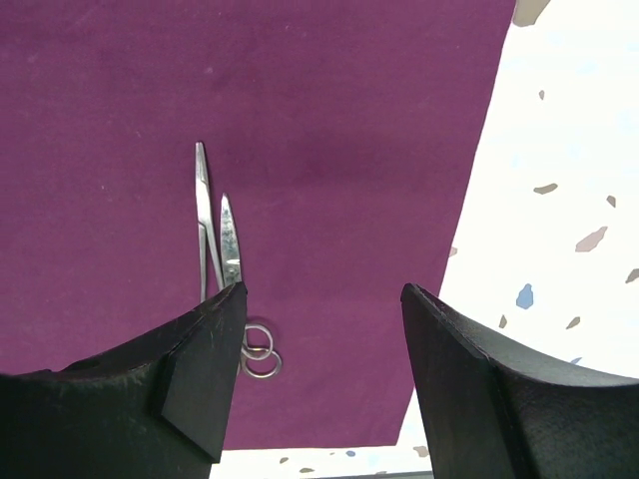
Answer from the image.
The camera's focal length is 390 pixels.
If the jaws kept going straight ahead, would they pass within 3.3 centimetres of the maroon cloth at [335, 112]? Write 1 for yes and 0 for no.
Answer: 1
The scissors within 5 centimetres of the fingers' ends? Write 1 for yes and 0 for no.
Answer: 0
How far should I advance the hand so its fingertips are level with the maroon cloth? Round it. Write numbers in words.
Answer: nine centimetres
